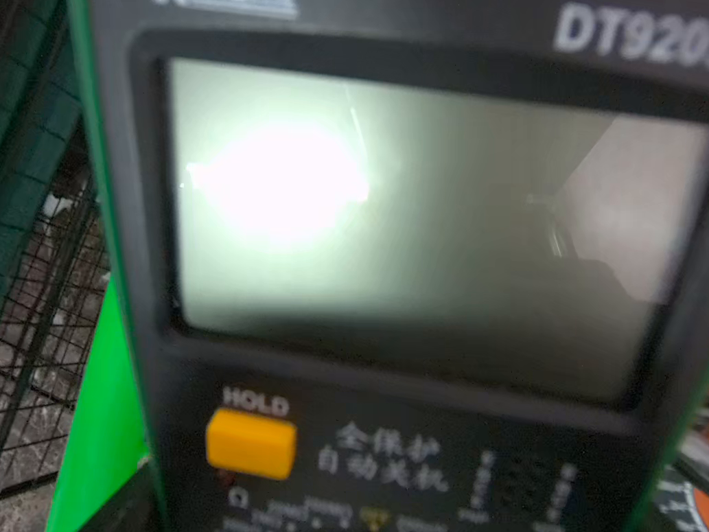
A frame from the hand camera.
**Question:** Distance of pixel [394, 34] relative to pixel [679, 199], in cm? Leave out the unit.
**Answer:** 3.4

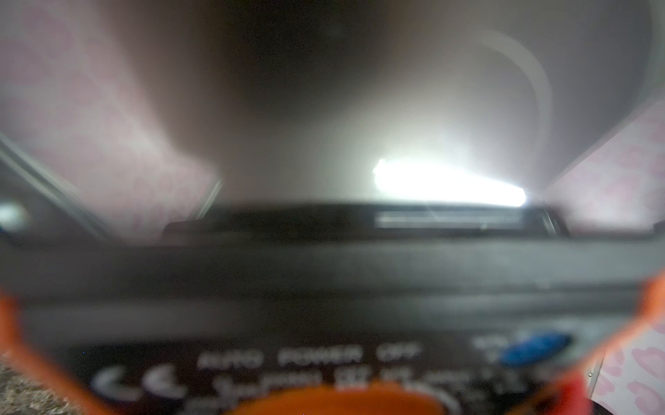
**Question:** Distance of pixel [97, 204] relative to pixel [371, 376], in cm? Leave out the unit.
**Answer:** 16.3

